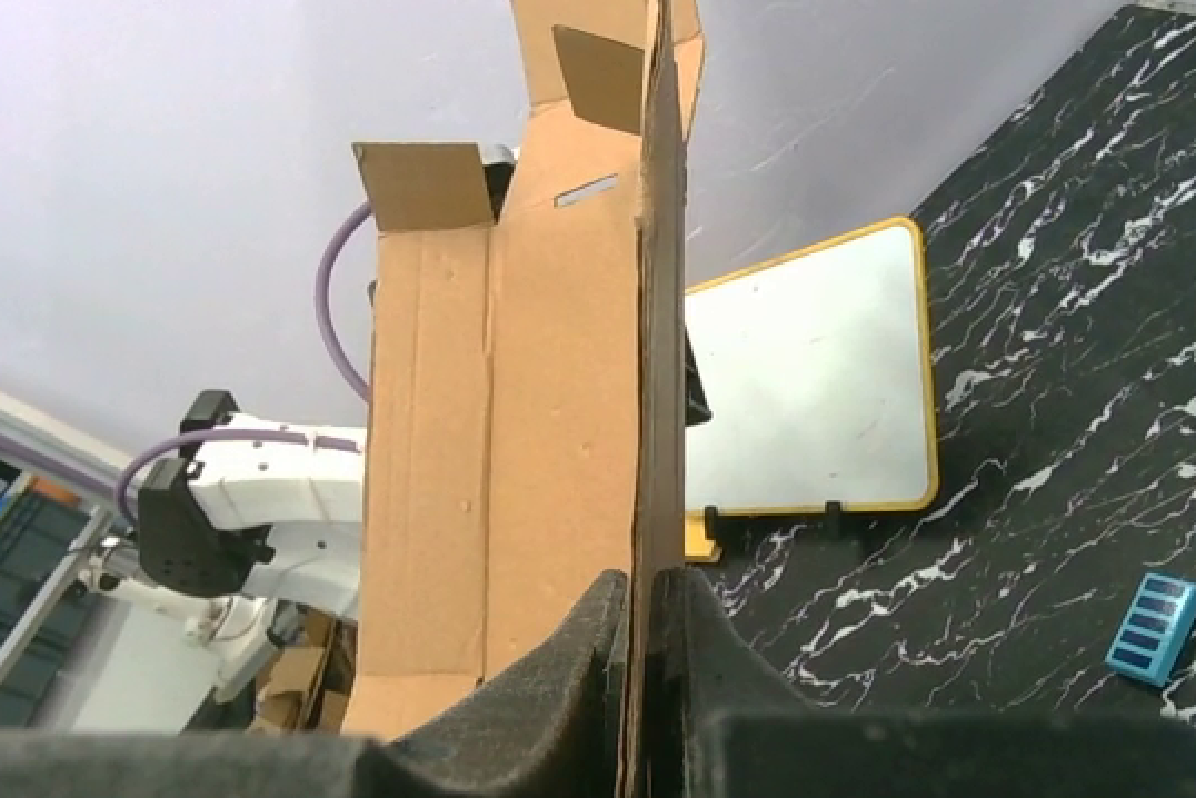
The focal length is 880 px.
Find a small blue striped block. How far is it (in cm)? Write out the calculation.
Position in the image: (1168, 603)
Opposite edges: (1134, 678), (1179, 581)
Apparent size = √((1179 - 1134)² + (678 - 581)²) = 107 px
Real size ≈ 5.9 cm
Distance from the camera = focal length × real size / apparent size = 880 × 5.9 / 107 = 48.5 cm
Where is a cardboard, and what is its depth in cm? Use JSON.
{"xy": [525, 365], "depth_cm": 31.9}
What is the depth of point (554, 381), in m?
0.311
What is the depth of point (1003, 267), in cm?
73.7
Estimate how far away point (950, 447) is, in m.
0.670
